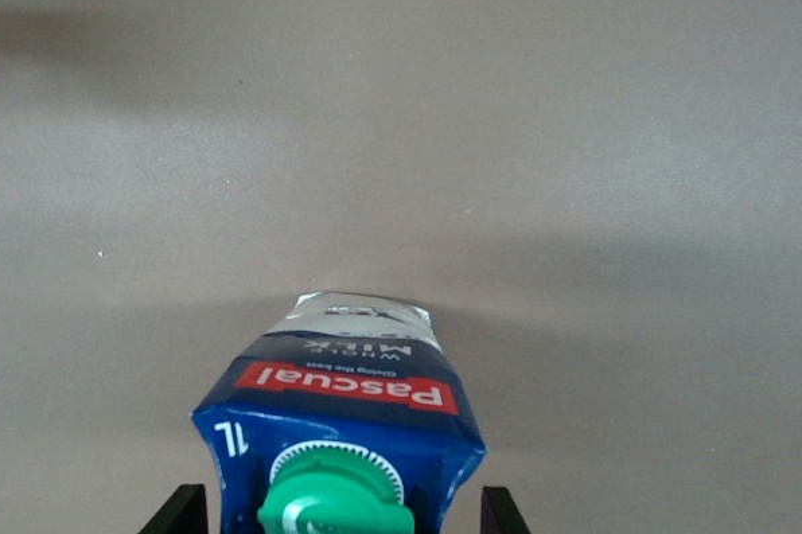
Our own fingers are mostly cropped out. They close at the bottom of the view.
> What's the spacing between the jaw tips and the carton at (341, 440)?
6.5 centimeters
